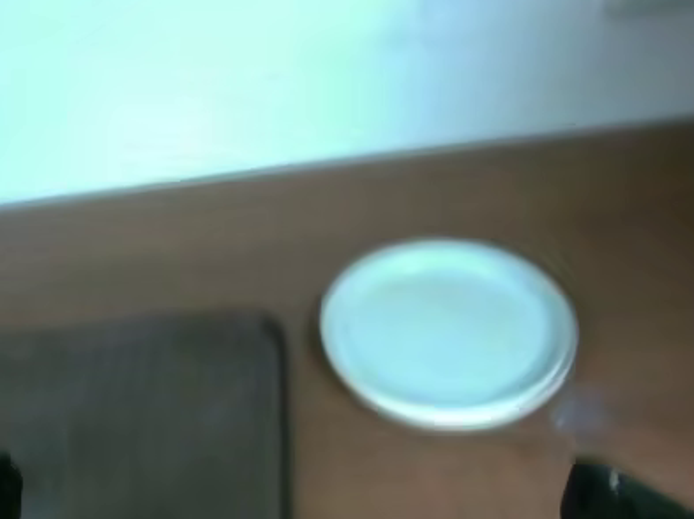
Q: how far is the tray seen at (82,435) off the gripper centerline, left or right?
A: left by 0.156 m
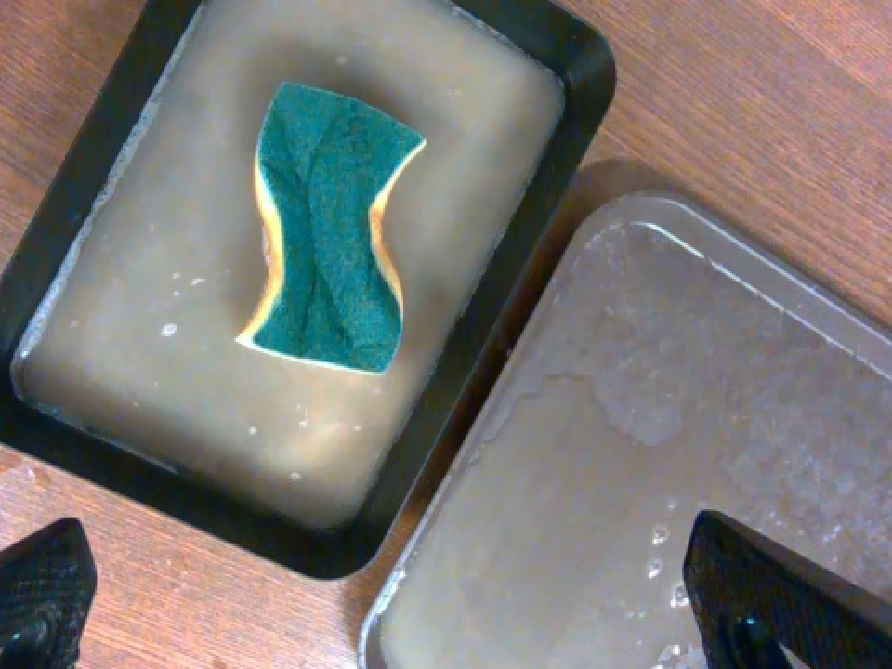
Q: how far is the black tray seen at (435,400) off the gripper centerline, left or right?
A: right by 0.021 m
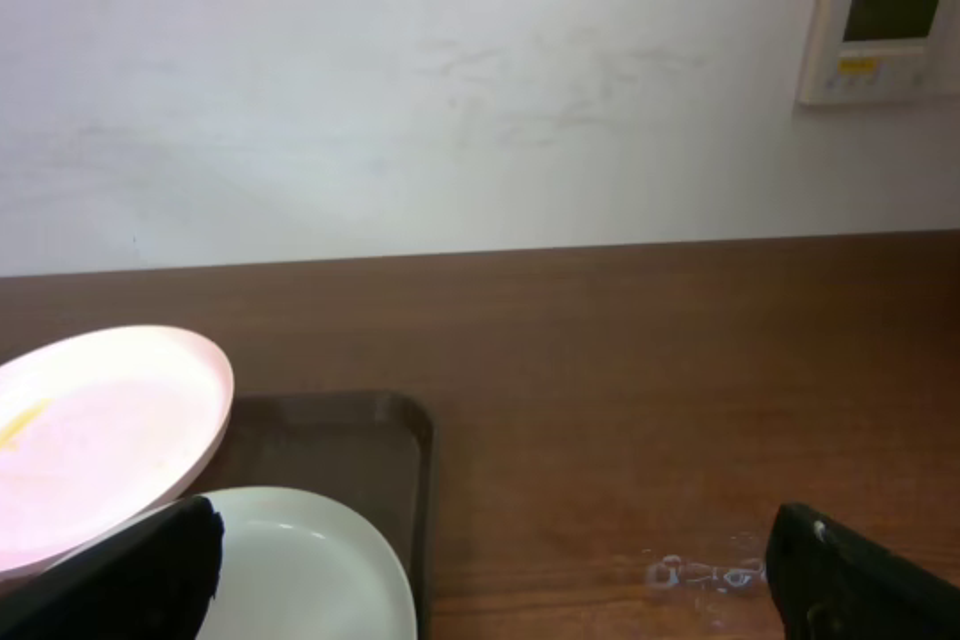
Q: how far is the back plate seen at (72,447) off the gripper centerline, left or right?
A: left by 0.271 m
